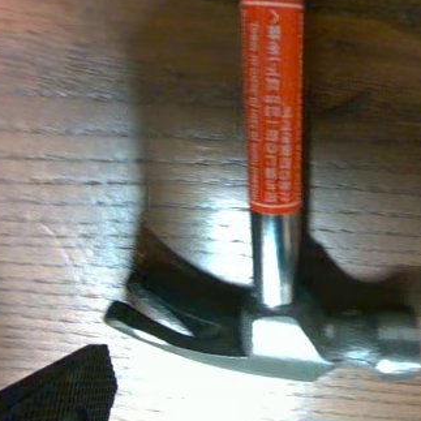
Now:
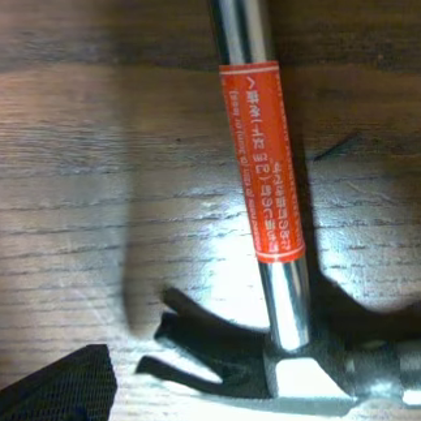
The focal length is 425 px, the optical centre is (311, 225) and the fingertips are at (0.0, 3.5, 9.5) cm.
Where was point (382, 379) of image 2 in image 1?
[359, 347]
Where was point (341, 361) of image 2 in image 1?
[320, 325]
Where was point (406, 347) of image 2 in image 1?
[385, 317]
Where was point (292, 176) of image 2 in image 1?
[300, 125]
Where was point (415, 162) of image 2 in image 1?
[420, 131]
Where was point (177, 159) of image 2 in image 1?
[176, 96]
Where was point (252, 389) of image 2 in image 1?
[223, 345]
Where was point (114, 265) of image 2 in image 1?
[91, 202]
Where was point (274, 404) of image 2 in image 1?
[244, 363]
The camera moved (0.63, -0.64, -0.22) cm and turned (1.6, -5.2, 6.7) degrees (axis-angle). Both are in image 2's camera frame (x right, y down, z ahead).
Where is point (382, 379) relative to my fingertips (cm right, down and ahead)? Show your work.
Same point in image 1: (359, 347)
Lens distortion: small
With the camera's turn undone = (359, 347) rotated by (-1.6, 5.2, -6.7) degrees = (414, 353)
Disparity in x = 414 − 382 = 32 px
Pixels from centre = 414 − 311 = 103 px
Depth = (focal length × move right − pixels from centre × move ahead) ÷ disparity = (425 × 0.63 − 103 × (-0.22)) ÷ 32 = (267.75 − (-22.66)) ÷ 32 = 290.41 ÷ 32 = 9.1 cm
Right of the camera = (x − centre x) × depth ÷ focal length = (382 − 311) × 9.1 ÷ 425 = 1.5 cm
Down from the camera = (y − centre y) × depth ÷ focal length = (379 − 225) × 9.1 ÷ 425 = 3.3 cm
From the fingertips = (right, down, depth) − fingertips = (1.5, 3.3, 9.1) − (0.0, 3.5, 9.5) = (1.5, -0.2, -0.4) cm
Would the fingertips close on that exact spot? yes
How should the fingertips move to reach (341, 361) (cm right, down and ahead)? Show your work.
Same point in image 1: (320, 325)
Lens distortion: small
With the camera's turn undone = (320, 325) rotated by (-1.6, 5.2, -6.7) degrees = (371, 334)
Disparity in x = 371 − 341 = 30 px
Pixels from centre = 371 − 311 = 60 px
Depth = (focal length × move right − pixels from centre × move ahead) ÷ disparity = (425 × 0.63 − 60 × (-0.22)) ÷ 30 = (267.75 − (-13.2)) ÷ 30 = 280.95 ÷ 30 = 9.4 cm
Right of the camera = (x − centre x) × depth ÷ focal length = (341 − 311) × 9.4 ÷ 425 = 0.7 cm
Down from the camera = (y − centre y) × depth ÷ focal length = (361 − 225) × 9.4 ÷ 425 = 3.0 cm
From the fingertips = (right, down, depth) − fingertips = (0.7, 3.0, 9.4) − (0.0, 3.5, 9.5) = (0.7, -0.5, -0.1) cm
Would the fingertips close on that exact spot? yes
